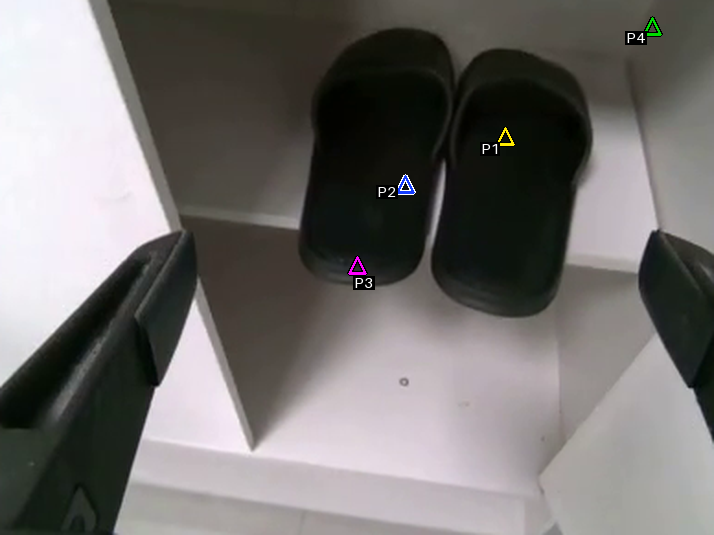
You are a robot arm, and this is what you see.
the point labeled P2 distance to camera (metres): 0.335
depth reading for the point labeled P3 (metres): 0.319
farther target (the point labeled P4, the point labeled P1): point labeled P4
